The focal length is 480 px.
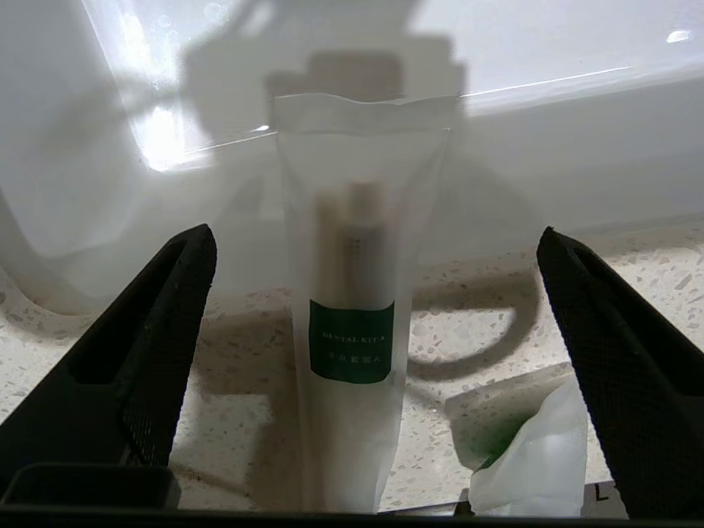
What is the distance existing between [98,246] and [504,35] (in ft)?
0.668

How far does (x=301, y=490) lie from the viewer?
207mm

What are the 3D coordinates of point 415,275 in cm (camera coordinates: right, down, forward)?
(2.0, 0.3, 15.2)

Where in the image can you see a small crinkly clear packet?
[537,455]

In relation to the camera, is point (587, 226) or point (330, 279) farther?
point (587, 226)

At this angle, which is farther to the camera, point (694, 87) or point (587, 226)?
point (694, 87)

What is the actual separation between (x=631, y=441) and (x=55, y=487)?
0.092m

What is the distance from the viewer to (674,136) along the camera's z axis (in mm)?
206

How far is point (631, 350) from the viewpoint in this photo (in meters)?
0.087

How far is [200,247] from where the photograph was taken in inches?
4.55

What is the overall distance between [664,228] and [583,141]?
0.226ft

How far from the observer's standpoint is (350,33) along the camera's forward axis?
0.723 feet

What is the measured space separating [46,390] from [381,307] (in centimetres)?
8.5

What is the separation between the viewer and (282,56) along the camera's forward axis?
22.2cm

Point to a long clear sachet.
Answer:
[349,314]

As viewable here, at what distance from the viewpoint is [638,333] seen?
9.3cm

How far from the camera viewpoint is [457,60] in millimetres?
233

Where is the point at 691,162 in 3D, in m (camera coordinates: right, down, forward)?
(0.132, -0.039, 0.189)

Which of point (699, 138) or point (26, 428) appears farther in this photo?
point (699, 138)
